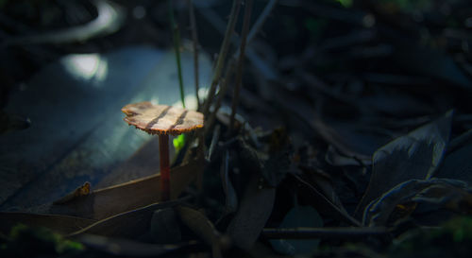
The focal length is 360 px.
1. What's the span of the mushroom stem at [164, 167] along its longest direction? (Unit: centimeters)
2.6 cm.
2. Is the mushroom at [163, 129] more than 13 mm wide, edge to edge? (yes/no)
Yes.
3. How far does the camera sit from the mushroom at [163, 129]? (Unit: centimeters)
12.4 cm.
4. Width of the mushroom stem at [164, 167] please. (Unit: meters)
0.003 m.
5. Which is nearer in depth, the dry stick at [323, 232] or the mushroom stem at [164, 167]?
The dry stick.
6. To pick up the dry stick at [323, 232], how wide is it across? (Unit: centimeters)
0.4 cm.
